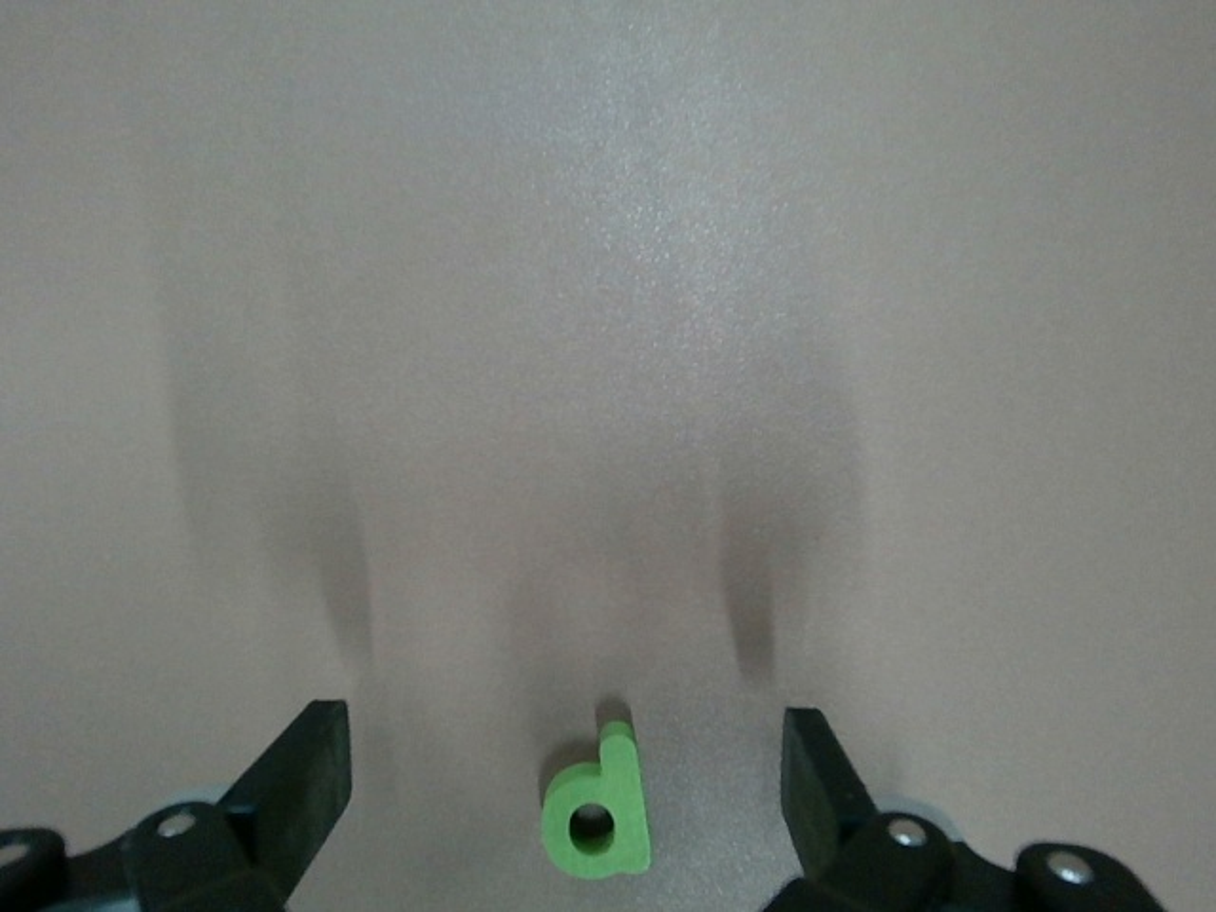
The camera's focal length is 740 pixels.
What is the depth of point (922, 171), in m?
0.17
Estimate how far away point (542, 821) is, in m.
0.17
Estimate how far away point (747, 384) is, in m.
0.17
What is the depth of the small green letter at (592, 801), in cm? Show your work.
True span ≈ 2.3 cm
Opposite edges: (544, 808), (644, 795)
Apparent span = √((644 - 544)² + (808 - 795)²) = 101 px
Depth = focal length × true span / apparent span = 740 × 2.3 / 101 = 16.9 cm
